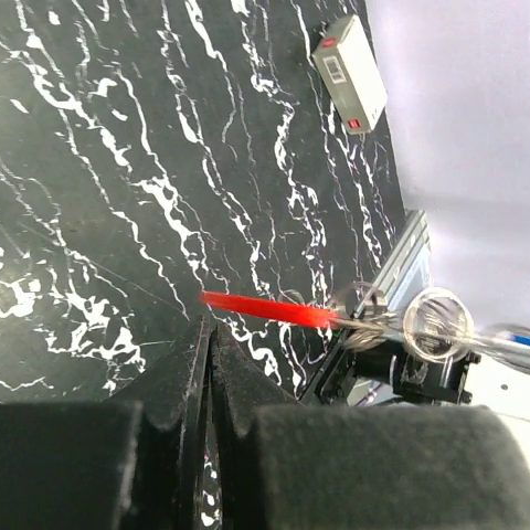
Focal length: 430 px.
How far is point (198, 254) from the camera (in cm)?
37.1
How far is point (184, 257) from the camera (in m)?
0.360
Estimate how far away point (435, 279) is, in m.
0.811
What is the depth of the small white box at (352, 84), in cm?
46.8
